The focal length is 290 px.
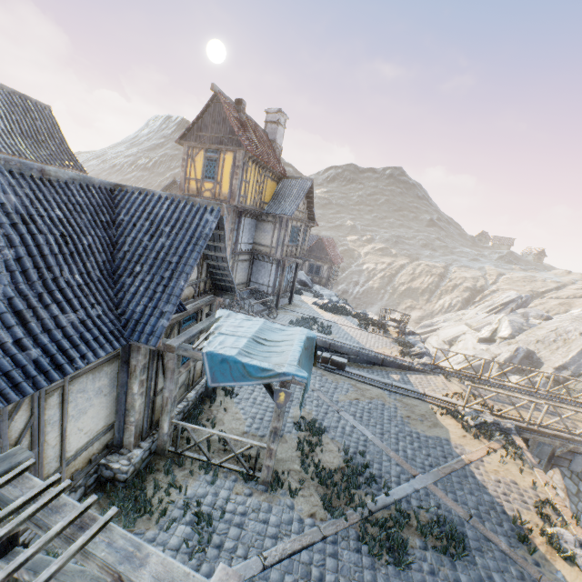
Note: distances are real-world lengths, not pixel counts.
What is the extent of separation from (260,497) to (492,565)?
519 centimetres

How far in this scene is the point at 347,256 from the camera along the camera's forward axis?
75.3 metres

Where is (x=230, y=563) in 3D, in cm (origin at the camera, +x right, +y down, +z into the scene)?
(-112, 504, 539)

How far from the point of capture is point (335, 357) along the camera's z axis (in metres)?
14.1

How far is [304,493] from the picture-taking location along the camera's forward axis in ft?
23.4

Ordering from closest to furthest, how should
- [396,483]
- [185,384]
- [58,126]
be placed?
[396,483]
[185,384]
[58,126]

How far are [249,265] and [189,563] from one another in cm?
1822

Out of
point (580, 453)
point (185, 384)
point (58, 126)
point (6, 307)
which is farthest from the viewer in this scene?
point (58, 126)

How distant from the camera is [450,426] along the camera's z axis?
11.2 metres

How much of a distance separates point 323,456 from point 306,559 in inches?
114

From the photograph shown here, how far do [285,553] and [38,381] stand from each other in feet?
17.8

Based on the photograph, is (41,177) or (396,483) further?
(396,483)

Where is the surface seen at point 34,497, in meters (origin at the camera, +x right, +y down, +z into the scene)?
(-2.60, 2.10, 2.95)

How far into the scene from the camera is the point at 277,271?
21.8 meters

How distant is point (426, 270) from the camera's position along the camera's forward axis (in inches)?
2677

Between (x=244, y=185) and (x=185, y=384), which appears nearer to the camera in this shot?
(x=185, y=384)

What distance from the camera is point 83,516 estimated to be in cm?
291

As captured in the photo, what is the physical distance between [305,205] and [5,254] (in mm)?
20159

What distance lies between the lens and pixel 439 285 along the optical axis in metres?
64.0

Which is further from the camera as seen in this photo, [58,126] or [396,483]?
[58,126]

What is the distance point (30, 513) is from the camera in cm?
277

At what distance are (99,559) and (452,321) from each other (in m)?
55.4

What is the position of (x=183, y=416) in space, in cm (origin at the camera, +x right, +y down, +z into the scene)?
(-322, 374, 870)
